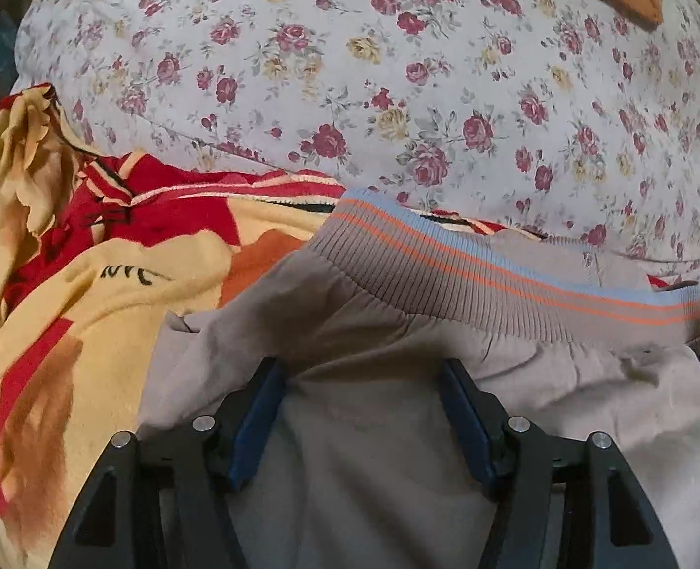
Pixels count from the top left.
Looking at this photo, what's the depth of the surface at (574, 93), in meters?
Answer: 0.172 m.
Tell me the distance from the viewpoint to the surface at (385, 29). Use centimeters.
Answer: 16.7 cm.
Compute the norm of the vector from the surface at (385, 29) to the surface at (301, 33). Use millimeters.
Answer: 63 mm.
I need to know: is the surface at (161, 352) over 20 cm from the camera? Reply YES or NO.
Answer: NO.
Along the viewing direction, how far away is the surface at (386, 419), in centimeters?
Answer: 10.4 cm.
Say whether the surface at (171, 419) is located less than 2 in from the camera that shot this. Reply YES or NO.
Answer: NO.
